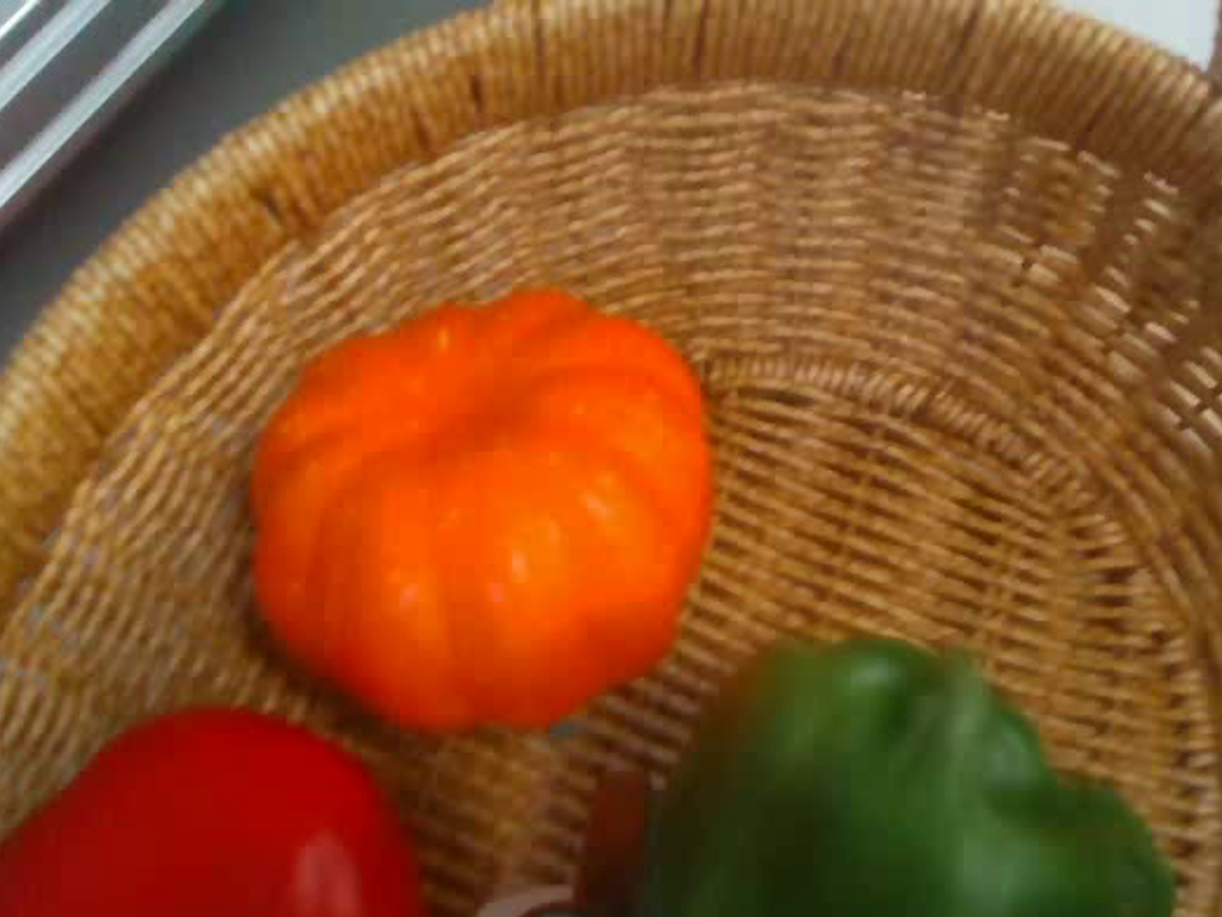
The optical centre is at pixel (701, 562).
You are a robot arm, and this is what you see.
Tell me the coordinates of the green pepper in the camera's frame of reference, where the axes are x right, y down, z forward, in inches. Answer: (1.0, 1.4, 7.5)
